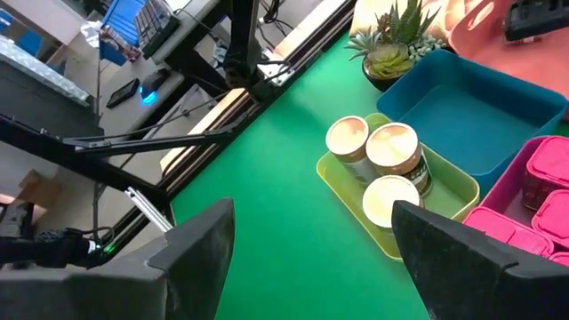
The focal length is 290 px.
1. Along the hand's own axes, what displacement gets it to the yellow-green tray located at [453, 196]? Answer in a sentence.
It's 201 millimeters to the right, 114 millimeters down and 234 millimeters forward.
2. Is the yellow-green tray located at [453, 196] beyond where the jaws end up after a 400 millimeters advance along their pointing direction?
No.
